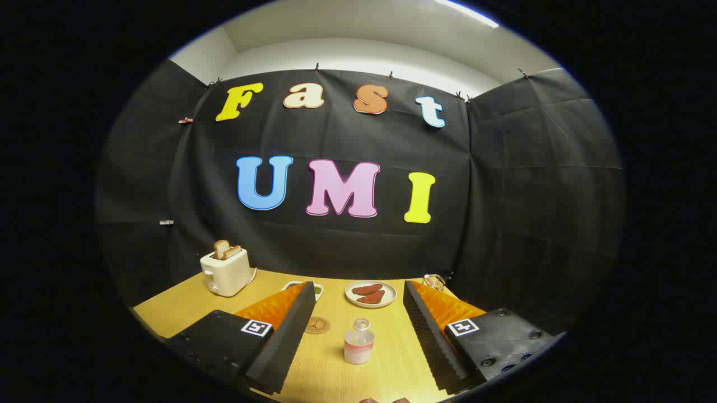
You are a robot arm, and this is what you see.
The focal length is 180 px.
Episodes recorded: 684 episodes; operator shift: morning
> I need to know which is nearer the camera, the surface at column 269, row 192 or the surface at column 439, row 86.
The surface at column 269, row 192.
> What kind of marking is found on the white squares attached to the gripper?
The squares bear black-and-white fiducial marker patterns.
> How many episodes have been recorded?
684 episodes
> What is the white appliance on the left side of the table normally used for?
It is normally used for toasting slices of bread.
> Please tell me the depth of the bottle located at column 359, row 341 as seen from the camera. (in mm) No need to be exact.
Approx. 252 millimeters.
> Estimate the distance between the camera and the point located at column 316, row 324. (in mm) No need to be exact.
Approx. 420 millimeters.
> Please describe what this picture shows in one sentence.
A fisheye view shows two gripper fingers above a wooden table holding a toaster, a small bottle and a plate of food, with colourful letters on a black curtain behind it.
